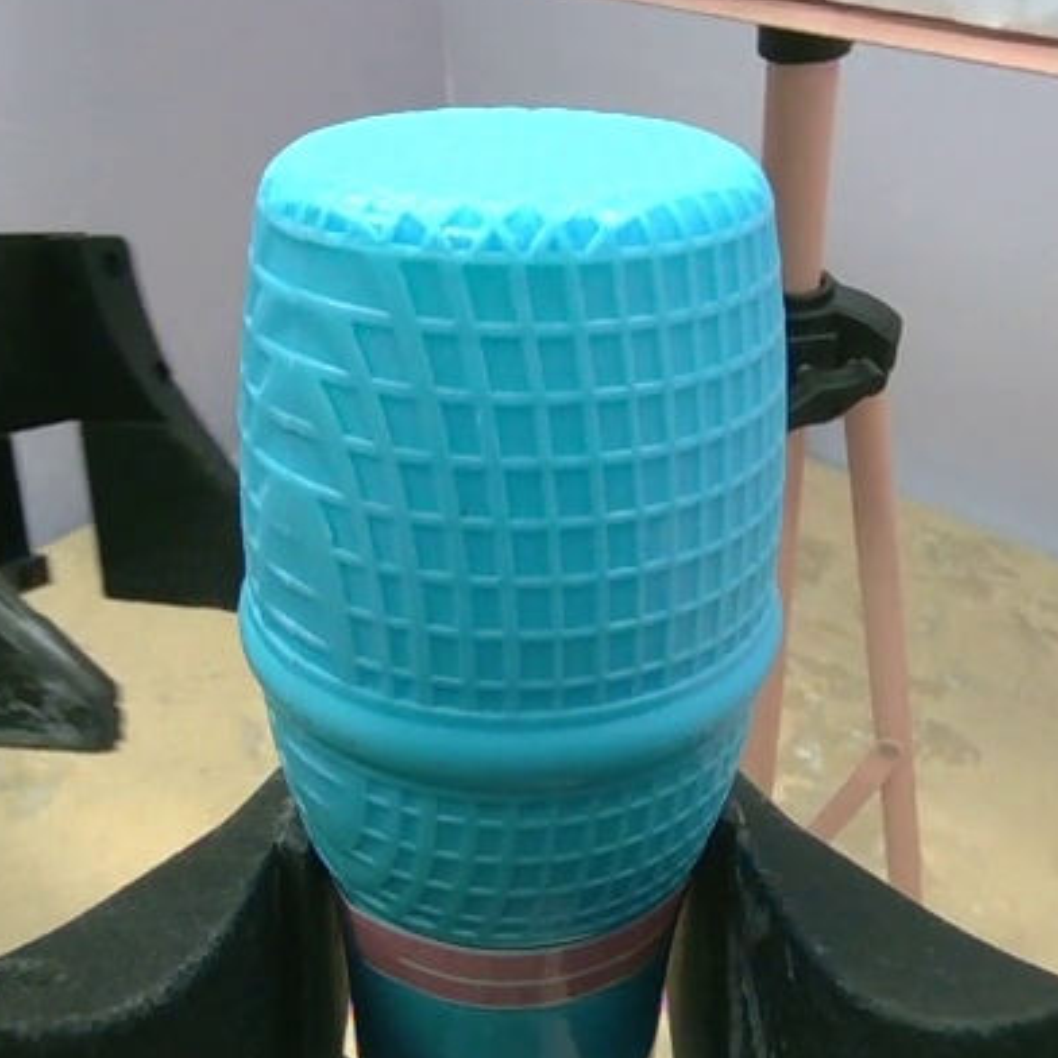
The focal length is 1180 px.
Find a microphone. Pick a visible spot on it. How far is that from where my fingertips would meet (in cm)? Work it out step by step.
Where the fingertips would meet: pixel (511, 749), depth ~ 15.0 cm
Microphone: pixel (519, 503), depth ~ 7.3 cm
Ahead = object depth - fingertip depth = 7.3 - 15.0 = -7.7 cm
Right of the fingertips ~ 0.1 cm
Down from the fingertips ~ -2.3 cm
Straight-line distance = sqrt(ahead**2 + right**2 + down**2) = sqrt((-7.7)**2 + 0.1**2 + (-2.3)**2) = 8.0 cm
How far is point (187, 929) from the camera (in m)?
0.083
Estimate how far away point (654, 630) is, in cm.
7.9
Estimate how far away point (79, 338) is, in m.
0.309
